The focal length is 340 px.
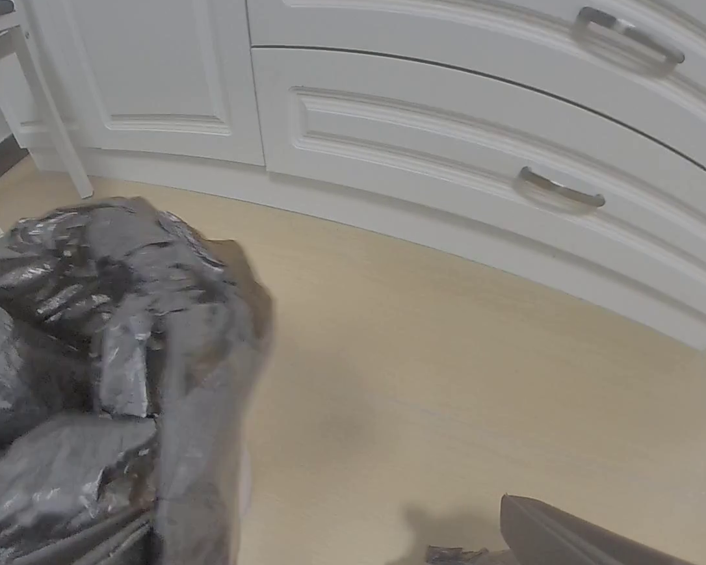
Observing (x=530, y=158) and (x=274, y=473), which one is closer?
(x=274, y=473)

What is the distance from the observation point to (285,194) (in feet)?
1.783

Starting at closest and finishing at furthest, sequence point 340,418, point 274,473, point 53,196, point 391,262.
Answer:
point 274,473 → point 340,418 → point 391,262 → point 53,196

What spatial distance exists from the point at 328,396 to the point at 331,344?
0.067 metres

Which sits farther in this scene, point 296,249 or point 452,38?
point 296,249

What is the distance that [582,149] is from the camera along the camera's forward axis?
1.078 feet

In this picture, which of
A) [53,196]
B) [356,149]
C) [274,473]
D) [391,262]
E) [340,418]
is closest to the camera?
[274,473]

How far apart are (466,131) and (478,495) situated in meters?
0.398

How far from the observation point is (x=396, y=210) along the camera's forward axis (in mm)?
496

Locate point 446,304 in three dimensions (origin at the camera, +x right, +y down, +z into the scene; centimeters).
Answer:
(12.9, 2.8, 45.5)

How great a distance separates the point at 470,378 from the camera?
38.1 cm

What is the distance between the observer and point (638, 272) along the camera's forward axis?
0.392m

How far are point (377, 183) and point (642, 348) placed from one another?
475 mm

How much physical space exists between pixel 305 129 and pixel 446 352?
0.345 meters

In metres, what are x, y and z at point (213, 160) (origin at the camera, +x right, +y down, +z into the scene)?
(-0.231, -0.210, 0.536)

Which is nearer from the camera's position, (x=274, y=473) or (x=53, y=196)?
(x=274, y=473)

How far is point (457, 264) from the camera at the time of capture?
50.7 cm

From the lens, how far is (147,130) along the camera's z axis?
514mm

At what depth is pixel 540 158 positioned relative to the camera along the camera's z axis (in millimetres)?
358

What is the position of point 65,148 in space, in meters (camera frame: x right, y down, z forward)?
(-0.557, -0.288, 0.522)

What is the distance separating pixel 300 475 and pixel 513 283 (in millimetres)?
401

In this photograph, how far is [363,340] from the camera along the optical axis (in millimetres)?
412

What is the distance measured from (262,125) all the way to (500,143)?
31.2 centimetres
